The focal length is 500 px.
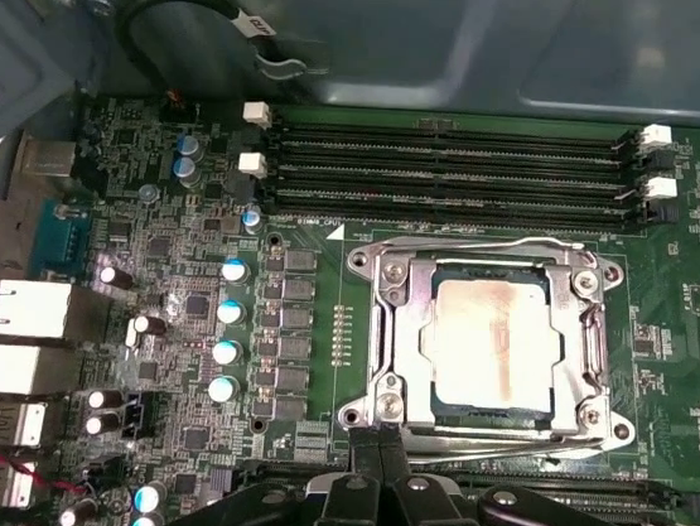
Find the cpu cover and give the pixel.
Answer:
(404, 324)

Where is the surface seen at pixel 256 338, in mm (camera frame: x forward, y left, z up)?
(179, 33, -27)

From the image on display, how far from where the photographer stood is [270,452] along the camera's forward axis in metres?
0.172

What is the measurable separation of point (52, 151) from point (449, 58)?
0.139m

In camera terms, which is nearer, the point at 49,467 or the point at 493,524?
the point at 493,524

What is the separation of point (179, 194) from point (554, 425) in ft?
0.518

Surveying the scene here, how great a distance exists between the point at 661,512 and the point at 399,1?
0.601 feet

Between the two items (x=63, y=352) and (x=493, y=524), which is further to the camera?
(x=63, y=352)

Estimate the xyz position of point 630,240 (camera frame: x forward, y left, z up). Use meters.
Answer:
(0.190, -0.107, 0.009)

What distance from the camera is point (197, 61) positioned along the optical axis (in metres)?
0.176

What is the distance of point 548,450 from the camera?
17.1 centimetres

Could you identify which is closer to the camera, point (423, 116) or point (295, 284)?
point (295, 284)

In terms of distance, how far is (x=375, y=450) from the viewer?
0.138 metres

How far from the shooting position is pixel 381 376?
0.173 m

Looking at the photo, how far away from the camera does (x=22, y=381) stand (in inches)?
5.83

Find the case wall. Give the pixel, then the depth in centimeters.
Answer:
[449,22], 15.4 centimeters

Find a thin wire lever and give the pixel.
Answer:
(534,239)

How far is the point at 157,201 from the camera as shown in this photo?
18.9cm

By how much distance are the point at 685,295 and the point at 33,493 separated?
9.22 inches

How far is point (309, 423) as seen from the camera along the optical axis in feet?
0.569
